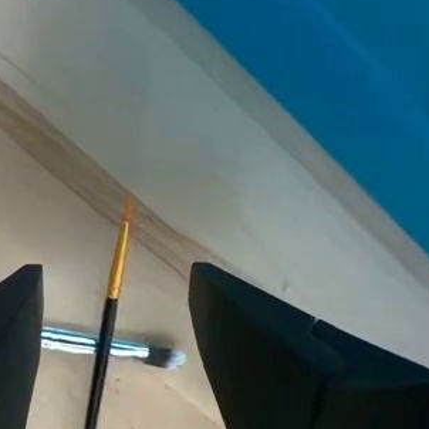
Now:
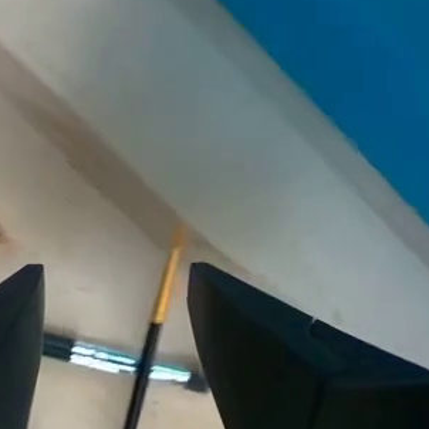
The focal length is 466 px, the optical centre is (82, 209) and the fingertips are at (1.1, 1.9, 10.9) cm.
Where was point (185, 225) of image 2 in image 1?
[134, 201]
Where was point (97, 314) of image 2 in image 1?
[55, 295]
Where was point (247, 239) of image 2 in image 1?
[200, 216]
